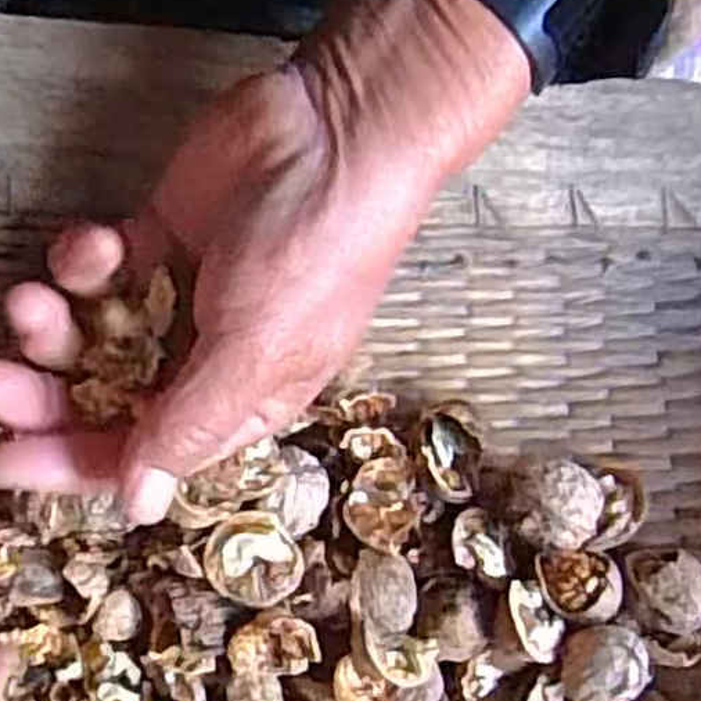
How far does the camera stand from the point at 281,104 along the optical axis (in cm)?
25.6

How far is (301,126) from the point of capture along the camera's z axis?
0.251m

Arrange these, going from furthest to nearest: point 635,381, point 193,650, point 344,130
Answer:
point 635,381 > point 193,650 > point 344,130

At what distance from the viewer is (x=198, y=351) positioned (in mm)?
242

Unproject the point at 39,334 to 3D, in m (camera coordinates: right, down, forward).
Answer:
(-0.080, -0.003, 0.251)

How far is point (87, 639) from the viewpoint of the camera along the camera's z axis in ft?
1.034

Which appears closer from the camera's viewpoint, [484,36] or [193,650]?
[484,36]

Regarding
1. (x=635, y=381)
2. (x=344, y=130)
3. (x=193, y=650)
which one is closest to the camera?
(x=344, y=130)

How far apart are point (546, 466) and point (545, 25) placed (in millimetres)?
138

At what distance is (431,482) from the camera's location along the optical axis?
1.108 feet

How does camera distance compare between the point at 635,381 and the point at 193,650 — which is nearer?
the point at 193,650

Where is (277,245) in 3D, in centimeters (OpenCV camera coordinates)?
(-1.8, -2.4, 23.9)

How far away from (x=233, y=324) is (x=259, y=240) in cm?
2.1

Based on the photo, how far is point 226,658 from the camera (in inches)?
12.03

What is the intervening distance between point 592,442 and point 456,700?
0.111m

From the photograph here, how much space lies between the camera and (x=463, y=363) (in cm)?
36.1

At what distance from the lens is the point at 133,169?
1.002 feet

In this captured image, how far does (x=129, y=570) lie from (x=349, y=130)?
163mm

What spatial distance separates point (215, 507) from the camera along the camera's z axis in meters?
0.303

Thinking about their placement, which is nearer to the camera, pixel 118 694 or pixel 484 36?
pixel 484 36

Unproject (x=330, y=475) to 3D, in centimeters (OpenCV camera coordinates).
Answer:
(-0.7, 4.4, 32.8)

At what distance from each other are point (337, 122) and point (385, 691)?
0.619 ft

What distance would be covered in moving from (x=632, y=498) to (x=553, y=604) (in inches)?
1.93
